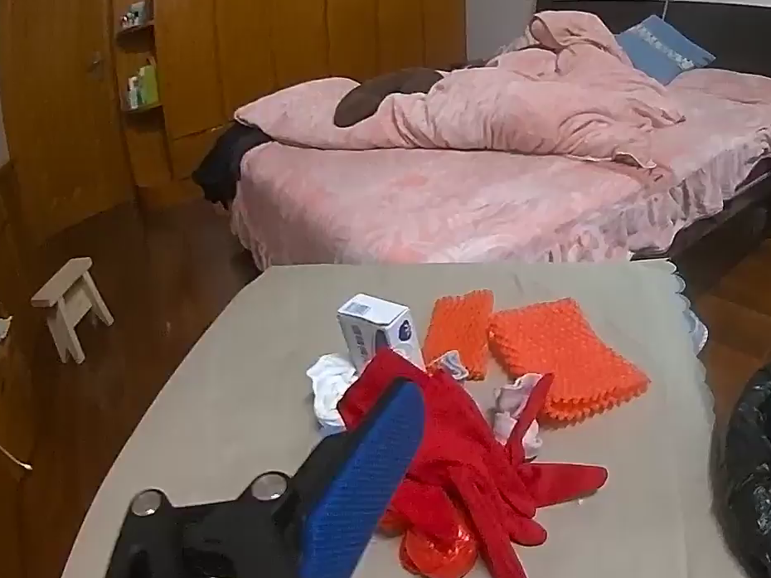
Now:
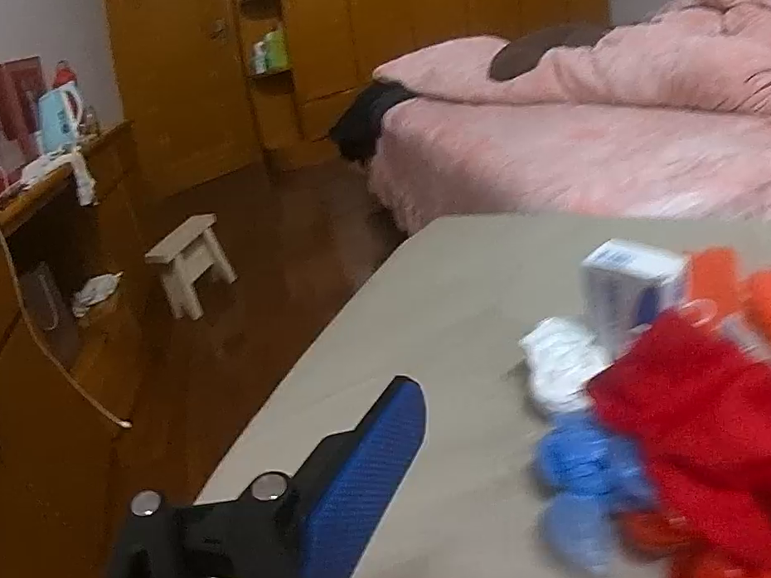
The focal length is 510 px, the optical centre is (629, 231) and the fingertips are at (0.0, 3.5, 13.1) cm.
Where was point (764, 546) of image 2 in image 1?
[448, 526]
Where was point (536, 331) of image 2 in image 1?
[316, 365]
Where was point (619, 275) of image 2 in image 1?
[359, 321]
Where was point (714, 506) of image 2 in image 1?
[413, 495]
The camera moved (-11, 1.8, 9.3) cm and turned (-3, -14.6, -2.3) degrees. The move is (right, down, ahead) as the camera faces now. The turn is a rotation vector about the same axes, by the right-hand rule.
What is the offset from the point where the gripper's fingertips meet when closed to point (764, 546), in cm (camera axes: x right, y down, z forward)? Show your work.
Same point in image 1: (448, 526)
Lens distortion: too large to triangulate
Depth ≈ 19.7 cm
Right of the camera ≈ 6.2 cm
Down from the camera ≈ 14.6 cm
Offset = (right, down, depth) − fingertips = (6.2, 14.6, 19.7) − (0.0, 3.5, 13.1) = (6.2, 11.1, 6.6) cm
Between the fingers? no
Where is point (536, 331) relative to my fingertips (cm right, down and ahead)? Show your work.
Same point in image 1: (316, 365)
Lens distortion: too large to triangulate
Depth ≈ 34.0 cm
Right of the camera ≈ -6.4 cm
Down from the camera ≈ 6.8 cm
Offset = (right, down, depth) − fingertips = (-6.4, 6.8, 34.0) − (0.0, 3.5, 13.1) = (-6.4, 3.3, 20.9) cm
Between the fingers? no
